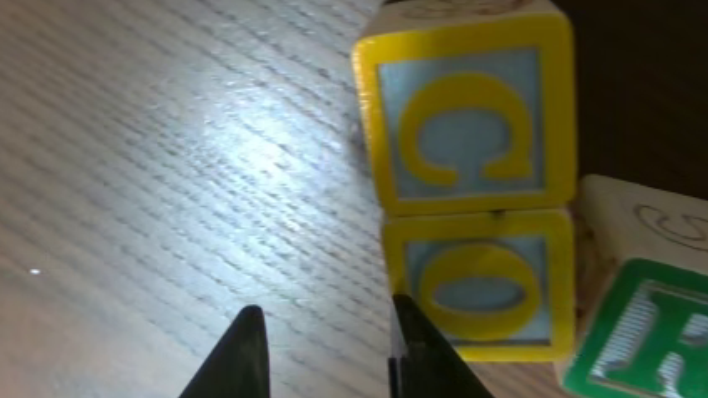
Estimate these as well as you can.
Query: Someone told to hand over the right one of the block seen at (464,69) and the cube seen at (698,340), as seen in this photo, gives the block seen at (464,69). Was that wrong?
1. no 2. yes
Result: 2.
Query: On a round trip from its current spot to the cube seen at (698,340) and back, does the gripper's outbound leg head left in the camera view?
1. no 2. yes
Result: 1.
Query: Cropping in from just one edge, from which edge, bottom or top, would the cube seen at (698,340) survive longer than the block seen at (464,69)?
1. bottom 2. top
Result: 2.
